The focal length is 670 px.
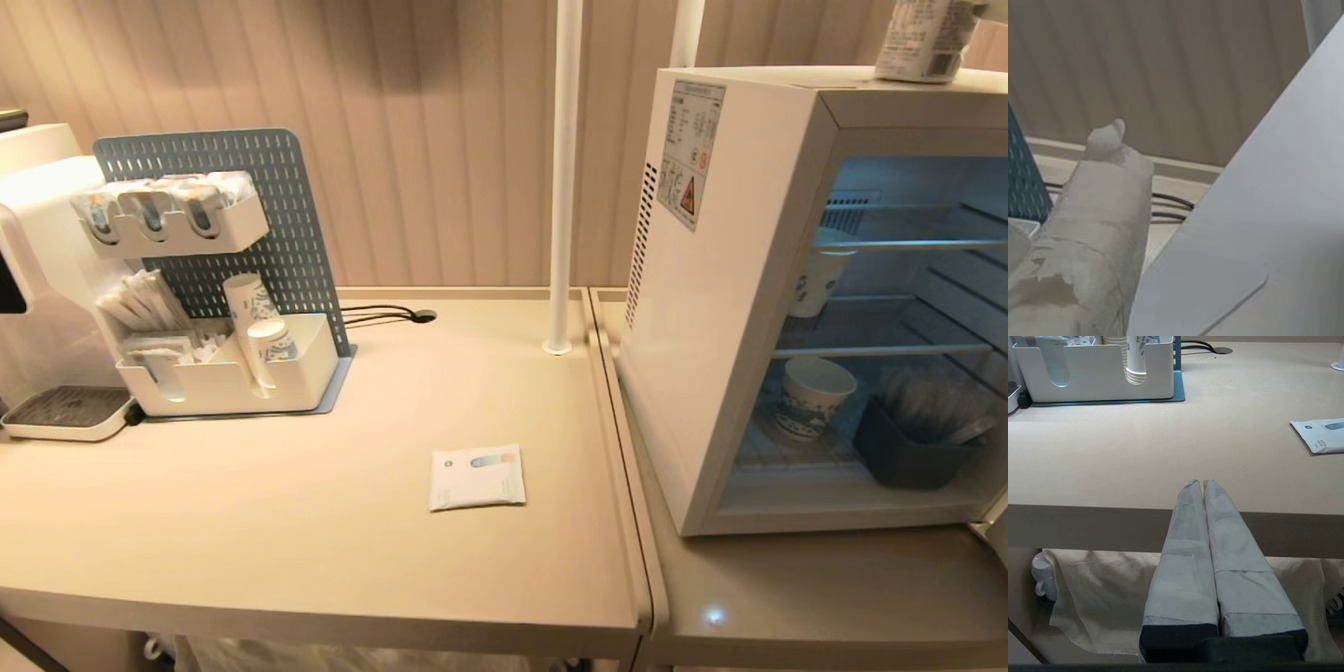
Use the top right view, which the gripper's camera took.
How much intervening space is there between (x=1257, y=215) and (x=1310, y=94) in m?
0.071

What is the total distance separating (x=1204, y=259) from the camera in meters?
0.198

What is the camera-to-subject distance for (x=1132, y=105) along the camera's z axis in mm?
1066

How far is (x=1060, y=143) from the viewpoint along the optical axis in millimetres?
1220

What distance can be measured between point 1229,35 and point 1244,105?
10.6cm

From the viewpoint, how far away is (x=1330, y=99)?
251 millimetres

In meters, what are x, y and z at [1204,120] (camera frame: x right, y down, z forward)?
(0.045, -0.068, 1.001)

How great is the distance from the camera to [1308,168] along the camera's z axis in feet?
0.721

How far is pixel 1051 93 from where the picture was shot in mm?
1161

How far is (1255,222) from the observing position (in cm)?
20.6

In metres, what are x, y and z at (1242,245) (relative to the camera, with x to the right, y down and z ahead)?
(0.020, 0.023, 0.199)

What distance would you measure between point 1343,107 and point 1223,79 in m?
0.698

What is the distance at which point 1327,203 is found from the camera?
20.3 centimetres

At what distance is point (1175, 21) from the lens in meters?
0.921

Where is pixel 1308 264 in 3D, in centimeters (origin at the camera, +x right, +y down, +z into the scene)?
(3.7, 2.7, 18.5)

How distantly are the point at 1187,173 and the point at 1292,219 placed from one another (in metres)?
0.871
